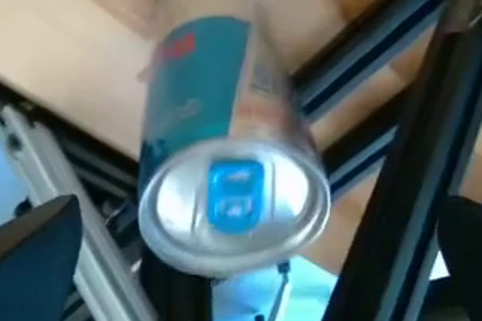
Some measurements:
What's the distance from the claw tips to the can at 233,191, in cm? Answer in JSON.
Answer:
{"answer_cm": 2.4}
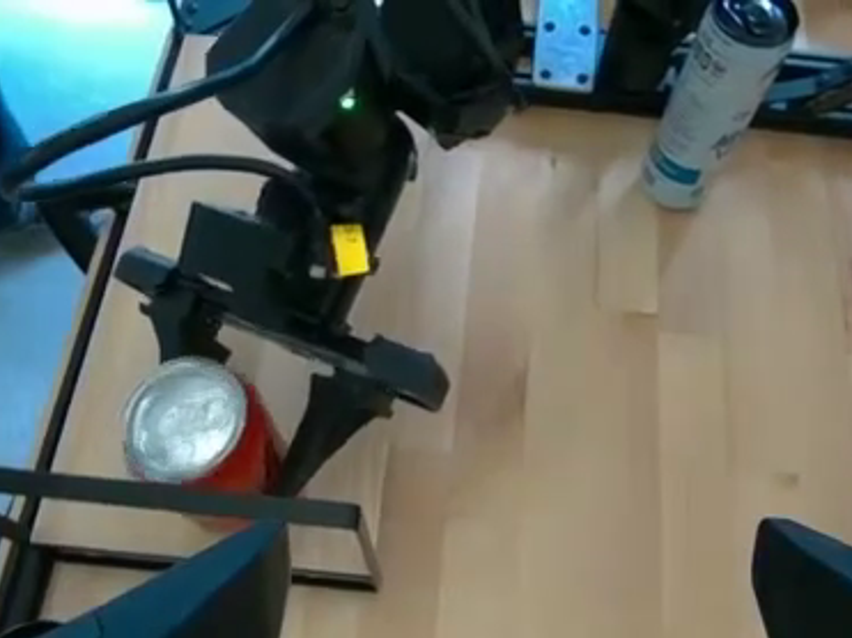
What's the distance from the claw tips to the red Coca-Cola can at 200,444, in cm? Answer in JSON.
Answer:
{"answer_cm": 24.0}
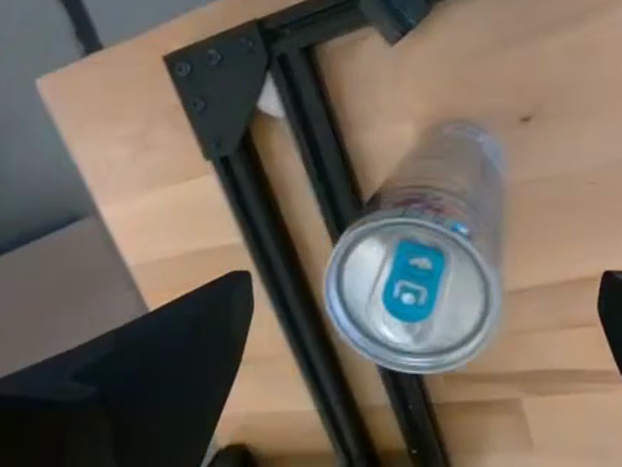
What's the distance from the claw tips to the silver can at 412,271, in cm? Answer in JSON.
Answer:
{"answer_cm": 2.6}
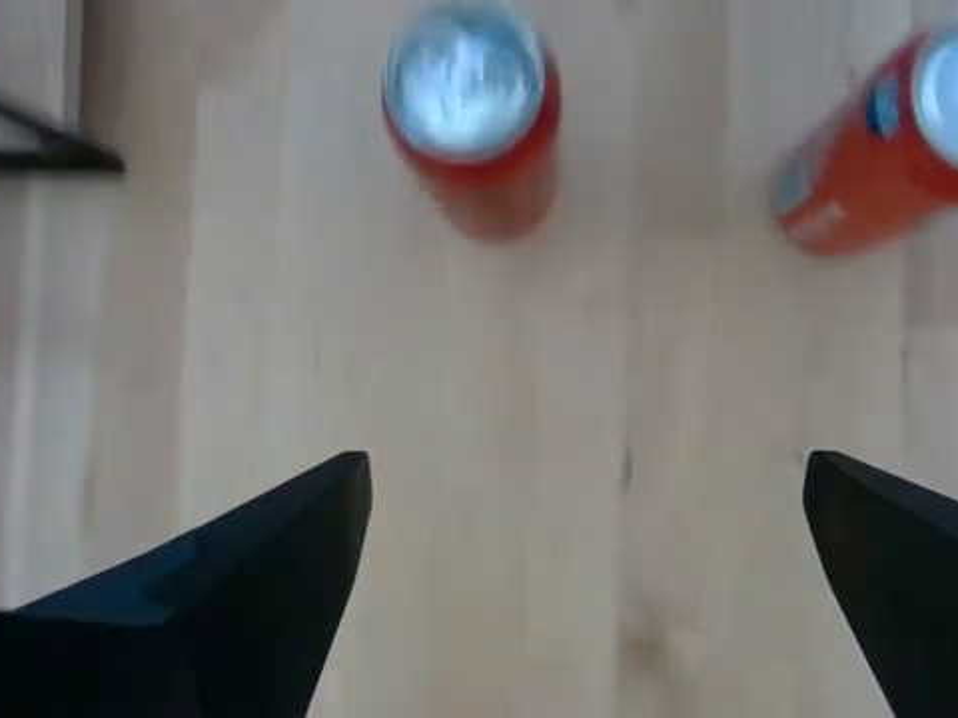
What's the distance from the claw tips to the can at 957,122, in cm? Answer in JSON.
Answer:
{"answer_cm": 19.4}
